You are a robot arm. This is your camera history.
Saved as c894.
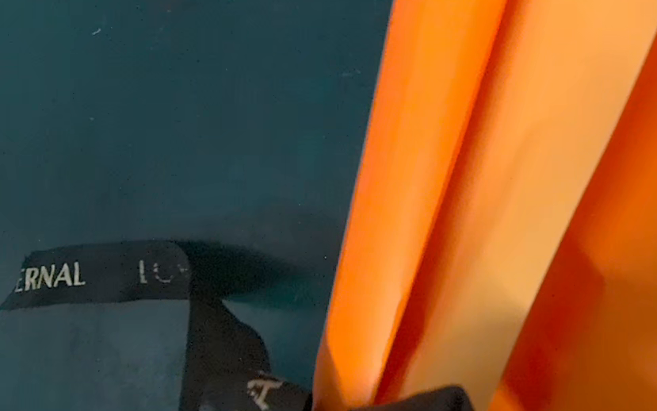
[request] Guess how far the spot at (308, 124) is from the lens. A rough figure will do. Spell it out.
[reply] Twenty-two centimetres.
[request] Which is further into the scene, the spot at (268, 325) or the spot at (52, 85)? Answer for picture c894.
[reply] The spot at (52, 85).
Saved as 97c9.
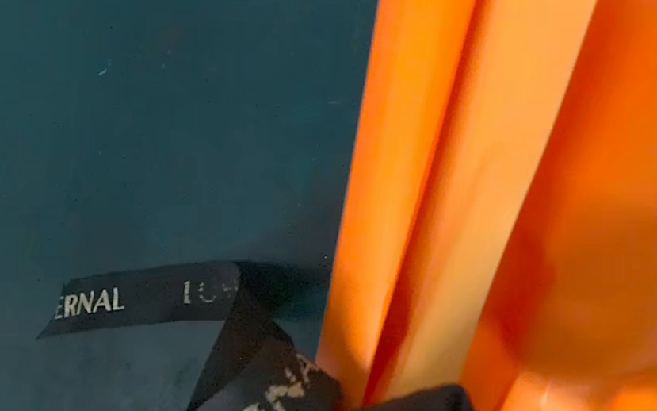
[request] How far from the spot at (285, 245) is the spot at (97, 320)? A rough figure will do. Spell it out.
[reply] Eleven centimetres.
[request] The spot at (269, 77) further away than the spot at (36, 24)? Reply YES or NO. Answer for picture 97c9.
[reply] NO.
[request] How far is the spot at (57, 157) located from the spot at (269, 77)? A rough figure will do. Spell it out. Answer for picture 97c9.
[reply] Fourteen centimetres.
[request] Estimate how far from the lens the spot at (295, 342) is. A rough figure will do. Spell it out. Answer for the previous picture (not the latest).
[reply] Twenty-two centimetres.
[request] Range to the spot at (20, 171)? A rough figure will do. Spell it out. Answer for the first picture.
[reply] Thirty-two centimetres.
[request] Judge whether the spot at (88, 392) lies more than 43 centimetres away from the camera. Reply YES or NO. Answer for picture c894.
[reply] NO.
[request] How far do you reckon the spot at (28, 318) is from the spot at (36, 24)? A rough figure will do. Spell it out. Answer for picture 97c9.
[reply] Sixteen centimetres.
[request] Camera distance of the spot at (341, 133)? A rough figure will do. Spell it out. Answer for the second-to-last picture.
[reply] Twenty-two centimetres.
